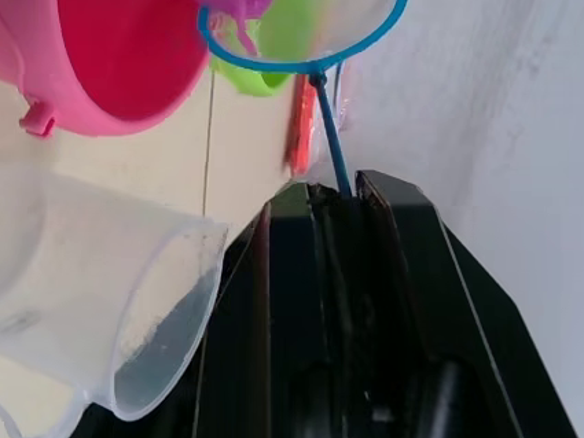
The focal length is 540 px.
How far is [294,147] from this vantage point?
748 millimetres

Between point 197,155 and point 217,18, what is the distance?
292 millimetres

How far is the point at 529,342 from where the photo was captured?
0.210 ft

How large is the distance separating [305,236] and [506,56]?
2.457ft

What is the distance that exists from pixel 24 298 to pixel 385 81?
2.169 ft

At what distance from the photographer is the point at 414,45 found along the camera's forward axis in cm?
75.8

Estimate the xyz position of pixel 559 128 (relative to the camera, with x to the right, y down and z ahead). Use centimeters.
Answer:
(37.1, -12.6, 73.4)

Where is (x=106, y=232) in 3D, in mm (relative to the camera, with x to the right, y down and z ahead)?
(-78, 6, 230)

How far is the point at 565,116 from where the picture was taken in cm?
72.5

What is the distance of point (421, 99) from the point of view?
0.785 m

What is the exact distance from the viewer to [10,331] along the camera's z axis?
0.232 m

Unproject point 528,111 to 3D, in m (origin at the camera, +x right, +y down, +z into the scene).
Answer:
(0.331, -0.150, 0.740)

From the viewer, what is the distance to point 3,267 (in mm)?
237

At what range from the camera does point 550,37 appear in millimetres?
692

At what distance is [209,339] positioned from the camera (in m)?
0.066
